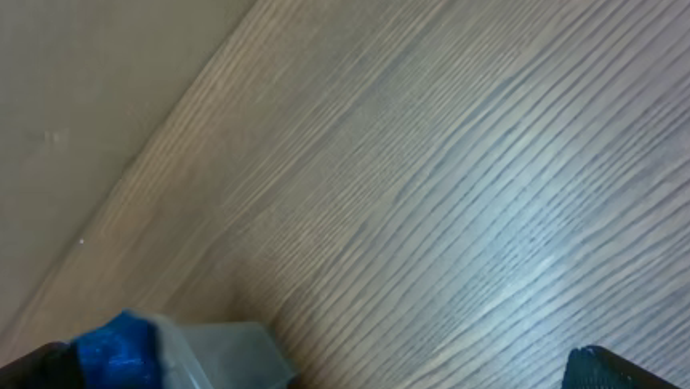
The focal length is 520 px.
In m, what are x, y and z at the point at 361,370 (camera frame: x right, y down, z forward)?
(0.013, 0.153, 0.456)

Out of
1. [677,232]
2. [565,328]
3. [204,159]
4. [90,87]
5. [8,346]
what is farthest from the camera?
[8,346]

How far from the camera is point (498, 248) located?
41.1 cm

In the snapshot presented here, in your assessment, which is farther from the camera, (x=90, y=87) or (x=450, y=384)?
(x=90, y=87)

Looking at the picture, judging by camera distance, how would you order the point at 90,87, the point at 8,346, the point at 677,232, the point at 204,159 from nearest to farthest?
the point at 677,232 < the point at 90,87 < the point at 204,159 < the point at 8,346

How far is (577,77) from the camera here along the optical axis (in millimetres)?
394

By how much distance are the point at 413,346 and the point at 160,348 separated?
202mm

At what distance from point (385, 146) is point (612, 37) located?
192mm

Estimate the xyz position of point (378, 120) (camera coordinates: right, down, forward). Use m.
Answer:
(0.029, -0.066, 0.464)

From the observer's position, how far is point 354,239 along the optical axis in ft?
1.53

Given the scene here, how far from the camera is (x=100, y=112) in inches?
20.77

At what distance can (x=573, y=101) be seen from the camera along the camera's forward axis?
0.39 metres

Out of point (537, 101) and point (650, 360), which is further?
point (537, 101)

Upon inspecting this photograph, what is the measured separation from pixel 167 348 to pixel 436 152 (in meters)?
0.26

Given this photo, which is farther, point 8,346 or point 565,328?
point 8,346

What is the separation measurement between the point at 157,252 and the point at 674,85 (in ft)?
1.66

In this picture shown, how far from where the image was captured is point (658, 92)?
1.214 feet

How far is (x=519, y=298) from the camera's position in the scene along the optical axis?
40.2cm

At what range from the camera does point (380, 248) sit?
0.46m

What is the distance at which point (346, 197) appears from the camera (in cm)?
47.3

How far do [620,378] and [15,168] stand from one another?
0.58 m

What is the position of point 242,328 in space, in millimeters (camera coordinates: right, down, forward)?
(-94, 123, 475)

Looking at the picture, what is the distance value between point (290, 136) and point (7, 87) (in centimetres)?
25.8
